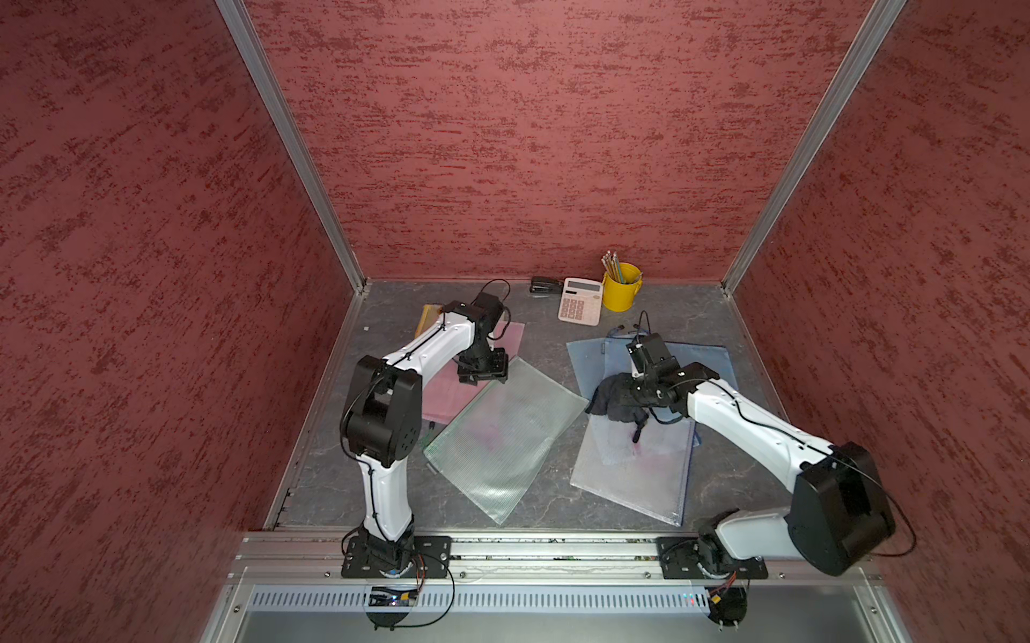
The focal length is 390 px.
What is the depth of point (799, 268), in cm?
96.1
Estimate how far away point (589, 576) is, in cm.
74.1
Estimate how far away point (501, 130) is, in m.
0.884
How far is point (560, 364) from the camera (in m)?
1.043
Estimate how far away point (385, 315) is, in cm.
114.9
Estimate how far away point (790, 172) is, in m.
0.952
